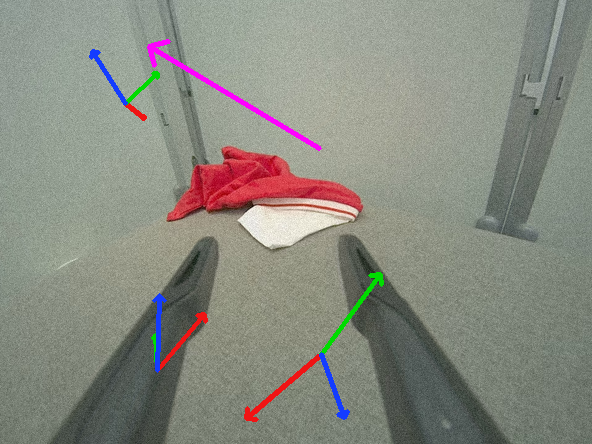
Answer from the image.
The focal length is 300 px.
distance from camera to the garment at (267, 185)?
44.4 centimetres
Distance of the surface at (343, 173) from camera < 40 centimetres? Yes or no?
no
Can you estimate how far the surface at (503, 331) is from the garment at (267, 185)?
31.5 centimetres
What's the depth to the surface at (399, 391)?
6.5 centimetres
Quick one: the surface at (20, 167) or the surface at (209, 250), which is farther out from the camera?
the surface at (20, 167)
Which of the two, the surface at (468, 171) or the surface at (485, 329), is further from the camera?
the surface at (468, 171)
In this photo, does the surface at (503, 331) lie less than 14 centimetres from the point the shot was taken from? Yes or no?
no
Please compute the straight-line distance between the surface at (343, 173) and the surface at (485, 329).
61.8 centimetres
